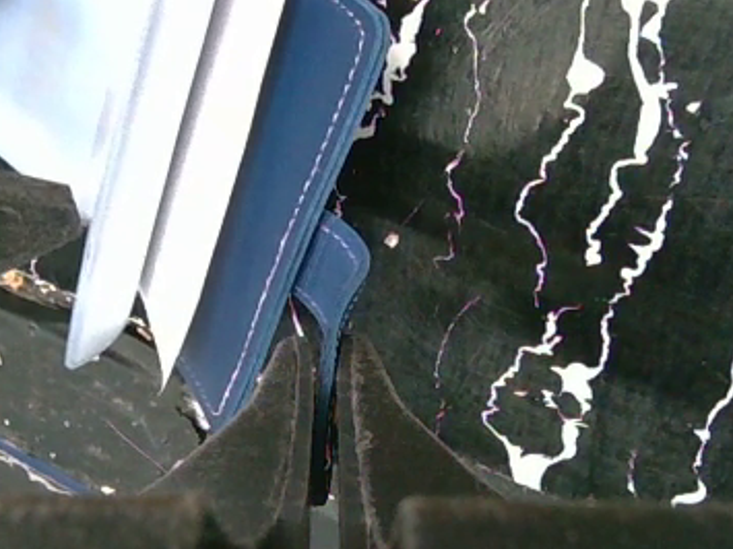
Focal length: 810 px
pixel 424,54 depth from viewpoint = 177 mm.
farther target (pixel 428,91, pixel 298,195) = Pixel 428,91.
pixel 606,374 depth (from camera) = 186 mm.
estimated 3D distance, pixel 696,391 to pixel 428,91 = 87 mm.
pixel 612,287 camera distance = 177 mm.
